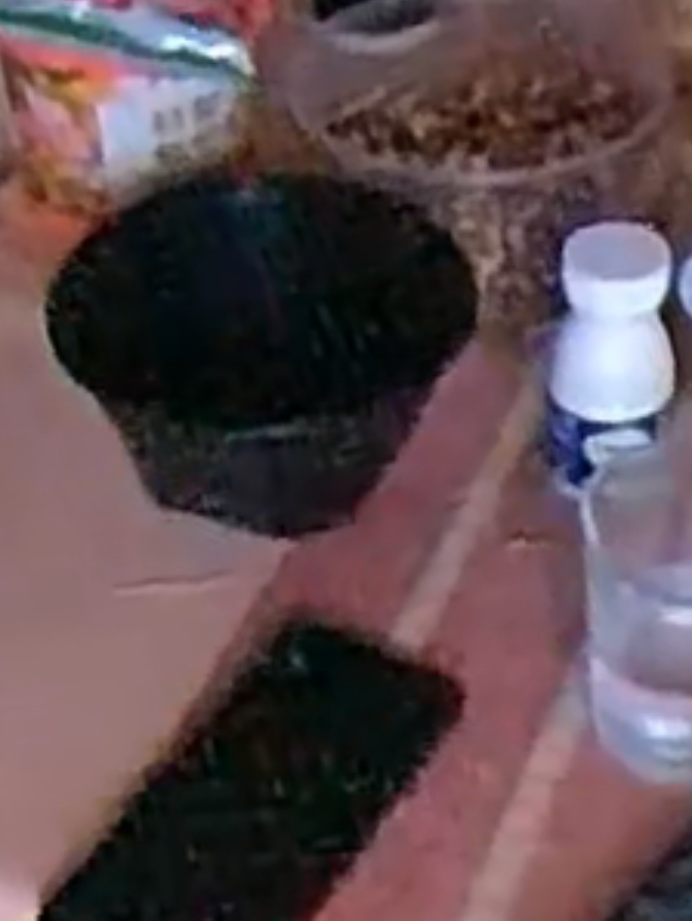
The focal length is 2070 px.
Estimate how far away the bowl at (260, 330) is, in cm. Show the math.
Opposite edges: (45, 324), (475, 324)
Real span ≈ 18.0 cm
Apparent span = 475 − 45 = 430 px
Distance from the camera = focal length × real span / apparent span = 2070 × 18.0 / 430 = 86.7 cm
